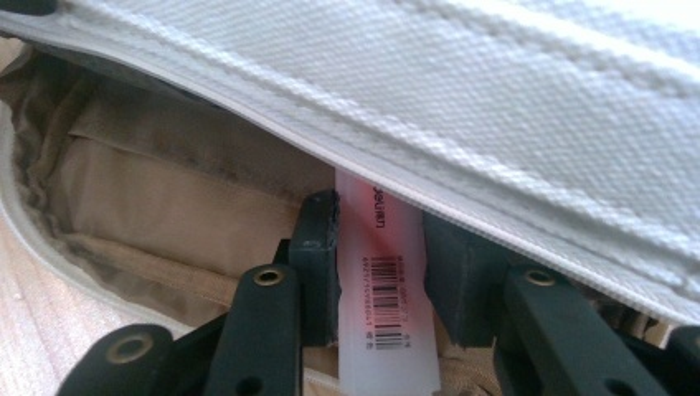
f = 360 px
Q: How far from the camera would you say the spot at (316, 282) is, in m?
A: It's about 0.067 metres away.
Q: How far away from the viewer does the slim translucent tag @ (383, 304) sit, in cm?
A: 8.2 centimetres, roughly.
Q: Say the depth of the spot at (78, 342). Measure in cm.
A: Depth: 11.5 centimetres.
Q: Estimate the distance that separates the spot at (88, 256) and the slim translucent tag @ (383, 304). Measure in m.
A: About 0.097 metres.
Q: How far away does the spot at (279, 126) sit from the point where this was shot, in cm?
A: Maybe 7.0 centimetres.
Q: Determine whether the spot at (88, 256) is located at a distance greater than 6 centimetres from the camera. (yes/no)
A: yes
